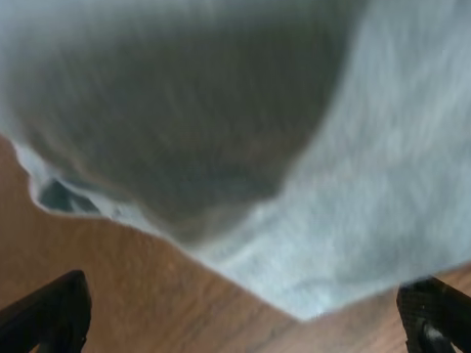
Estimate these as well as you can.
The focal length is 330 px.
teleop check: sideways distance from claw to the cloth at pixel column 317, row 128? From here, 2.2 cm to the right.
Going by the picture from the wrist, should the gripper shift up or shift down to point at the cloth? Head up to aim at the cloth.
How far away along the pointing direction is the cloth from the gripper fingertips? About 2.6 cm along the axis.
